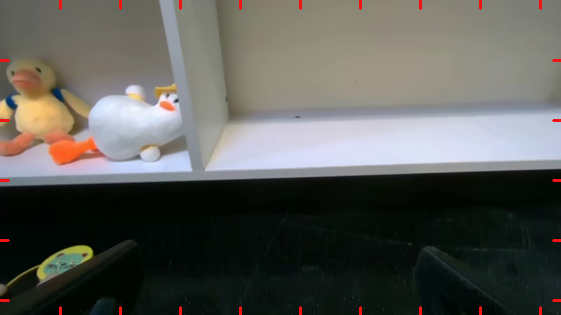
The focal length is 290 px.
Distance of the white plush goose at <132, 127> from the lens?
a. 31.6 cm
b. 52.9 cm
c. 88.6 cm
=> a
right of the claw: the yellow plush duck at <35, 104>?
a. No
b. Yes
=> a
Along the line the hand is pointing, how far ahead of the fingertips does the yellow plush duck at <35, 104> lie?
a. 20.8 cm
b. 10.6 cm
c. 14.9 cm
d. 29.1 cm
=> d
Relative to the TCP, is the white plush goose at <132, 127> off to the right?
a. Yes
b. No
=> b
